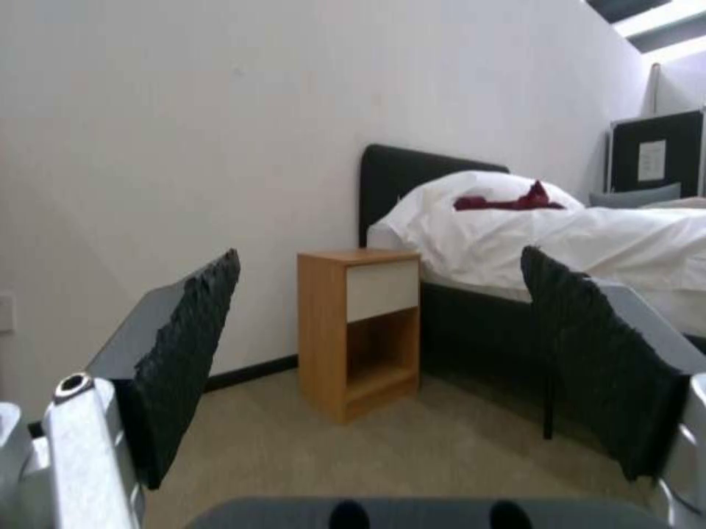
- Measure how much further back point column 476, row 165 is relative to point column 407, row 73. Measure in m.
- 0.40 m
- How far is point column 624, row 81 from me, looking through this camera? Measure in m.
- 4.09 m
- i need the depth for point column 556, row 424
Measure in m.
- 1.26 m
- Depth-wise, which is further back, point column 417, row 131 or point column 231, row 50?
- point column 417, row 131
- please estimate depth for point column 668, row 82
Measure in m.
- 4.50 m
